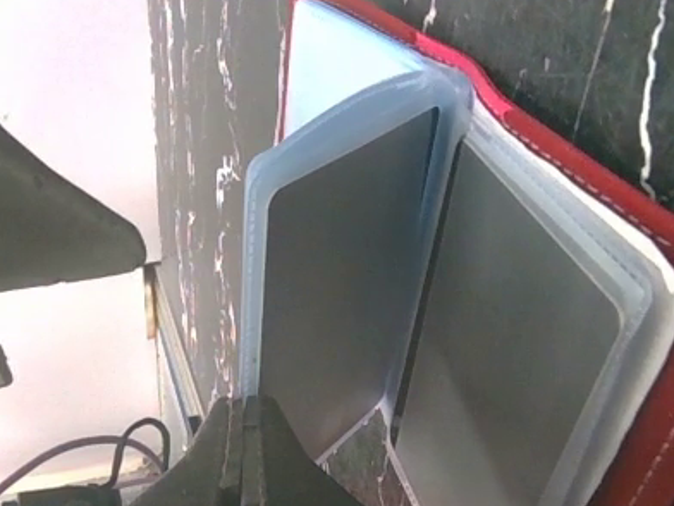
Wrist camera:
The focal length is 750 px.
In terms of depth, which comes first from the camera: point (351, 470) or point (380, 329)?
point (380, 329)
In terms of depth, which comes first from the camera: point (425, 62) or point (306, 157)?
point (306, 157)
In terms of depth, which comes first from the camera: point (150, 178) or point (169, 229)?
point (169, 229)
